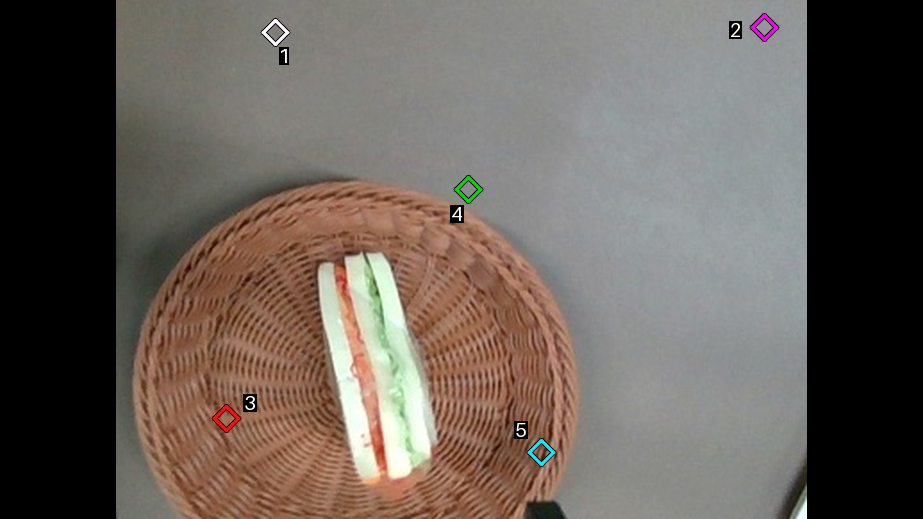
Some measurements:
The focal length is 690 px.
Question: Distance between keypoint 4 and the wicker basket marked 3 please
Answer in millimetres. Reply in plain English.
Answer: 239 millimetres

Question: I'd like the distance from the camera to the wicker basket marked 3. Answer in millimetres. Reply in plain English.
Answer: I'd estimate 486 millimetres.

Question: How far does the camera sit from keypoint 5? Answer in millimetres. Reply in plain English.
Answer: Keypoint 5 sits about 465 millimetres away.

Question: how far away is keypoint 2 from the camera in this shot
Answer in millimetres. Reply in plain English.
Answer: It's roughly 480 millimetres from the lens.

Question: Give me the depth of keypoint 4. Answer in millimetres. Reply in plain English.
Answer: It's about 484 millimetres away.

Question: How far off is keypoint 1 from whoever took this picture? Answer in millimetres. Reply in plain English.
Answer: The camera is 459 millimetres from keypoint 1.

